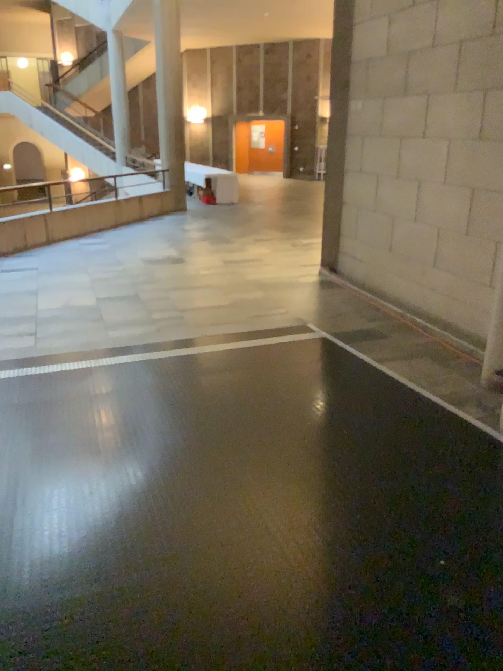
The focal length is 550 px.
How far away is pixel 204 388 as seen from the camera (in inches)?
147

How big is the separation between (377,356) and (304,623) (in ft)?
9.48

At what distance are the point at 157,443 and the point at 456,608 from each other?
66.3 inches

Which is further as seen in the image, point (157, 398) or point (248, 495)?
point (157, 398)

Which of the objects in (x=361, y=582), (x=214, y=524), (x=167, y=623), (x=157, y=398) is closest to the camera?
(x=167, y=623)

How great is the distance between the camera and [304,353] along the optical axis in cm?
436

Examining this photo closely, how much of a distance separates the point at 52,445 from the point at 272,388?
144cm

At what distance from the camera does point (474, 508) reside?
2.39 meters

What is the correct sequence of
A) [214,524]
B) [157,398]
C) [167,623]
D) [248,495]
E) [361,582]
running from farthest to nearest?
[157,398]
[248,495]
[214,524]
[361,582]
[167,623]

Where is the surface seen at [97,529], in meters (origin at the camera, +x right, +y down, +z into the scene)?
(-0.64, 0.84, 2.29)

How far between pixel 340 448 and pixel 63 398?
1.86 metres

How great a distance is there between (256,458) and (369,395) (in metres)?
1.10

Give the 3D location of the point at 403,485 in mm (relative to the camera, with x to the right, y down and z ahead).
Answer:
(714, 732, 2568)

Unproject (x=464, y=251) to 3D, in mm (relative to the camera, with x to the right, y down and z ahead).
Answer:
(1893, -679, 4883)

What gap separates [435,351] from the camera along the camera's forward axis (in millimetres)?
4656

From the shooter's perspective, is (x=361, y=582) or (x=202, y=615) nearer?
(x=202, y=615)

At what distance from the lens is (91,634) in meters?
1.77

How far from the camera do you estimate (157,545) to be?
219 centimetres

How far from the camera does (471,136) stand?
4641 millimetres

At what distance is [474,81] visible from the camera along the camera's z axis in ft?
14.9

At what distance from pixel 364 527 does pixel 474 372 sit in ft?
7.75

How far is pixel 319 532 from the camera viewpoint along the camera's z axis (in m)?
2.25

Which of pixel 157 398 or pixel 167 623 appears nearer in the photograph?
pixel 167 623
